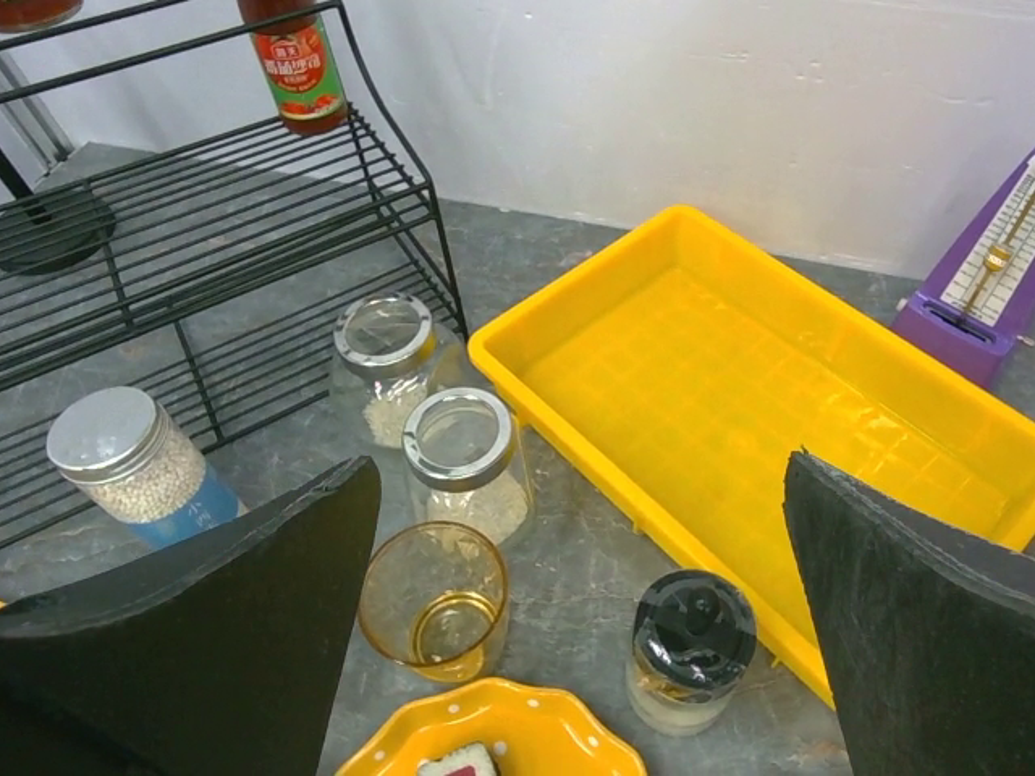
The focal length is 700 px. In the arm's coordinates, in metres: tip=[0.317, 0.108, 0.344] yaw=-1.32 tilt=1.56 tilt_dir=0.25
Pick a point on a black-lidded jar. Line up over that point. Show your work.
Black-lidded jar: at (696, 618)
Where the gripper would land: (593, 771)
Offset right in the picture ~ 0.054 m
Offset up in the picture ~ 0.048 m
Picture right, in the arm's axes = (cos(yaw), sin(yaw)) = (cos(-1.32), sin(-1.32)) = (0.248, -0.969)
Picture up, in the arm's axes = (-sin(yaw), cos(yaw)) = (0.969, 0.248)
Move = offset right * picture right + offset up * picture up = 0.054 * (0.248, -0.969) + 0.048 * (0.969, 0.248) = (0.060, -0.040) m
New position = tip + move = (0.317, 0.108) + (0.060, -0.040) = (0.377, 0.068) m
Length of the move = sqrt(0.060**2 + (-0.040)**2) = 0.072 m
Lined up to begin with (within 0.02 m)? 0.072 >= 0.02, so no
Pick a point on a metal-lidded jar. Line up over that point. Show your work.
Metal-lidded jar: at (118, 448)
Where the gripper would land: (593, 771)
Offset right in the picture ~ -0.252 m
Offset up in the picture ~ 0.130 m
Picture right, in the arm's axes = (cos(yaw), sin(yaw)) = (cos(-1.32), sin(-1.32)) = (0.248, -0.969)
Picture up, in the arm's axes = (-sin(yaw), cos(yaw)) = (0.969, 0.248)
Move = offset right * picture right + offset up * picture up = -0.252 * (0.248, -0.969) + 0.130 * (0.969, 0.248) = (0.063, 0.276) m
New position = tip + move = (0.317, 0.108) + (0.063, 0.276) = (0.380, 0.384) m
Length of the move = sqrt(0.063**2 + 0.276**2) = 0.283 m
Lined up to begin with (within 0.02 m)? 0.283 >= 0.02, so no
